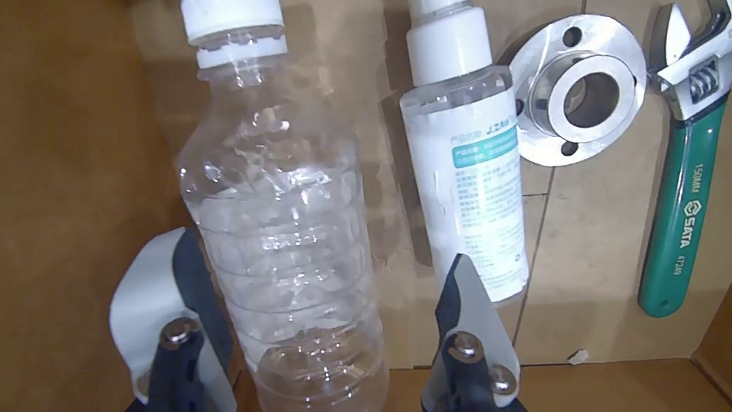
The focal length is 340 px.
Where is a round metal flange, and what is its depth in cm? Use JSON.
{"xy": [580, 72], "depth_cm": 11.4}
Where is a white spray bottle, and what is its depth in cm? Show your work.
Position in the image: (459, 106)
Edges: (405, 122), (515, 105)
Size in pixels = √((515 - 405)² + (122 - 105)²) = 111 px
Actual size ≈ 3.7 cm
Distance from the camera = focal length × actual size / size in pixels = 340 × 3.7 / 111 = 11.3 cm
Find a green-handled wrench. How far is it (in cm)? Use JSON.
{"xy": [691, 91], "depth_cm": 12.2}
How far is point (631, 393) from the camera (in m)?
0.182
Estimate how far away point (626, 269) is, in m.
0.174
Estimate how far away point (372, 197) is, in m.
0.163
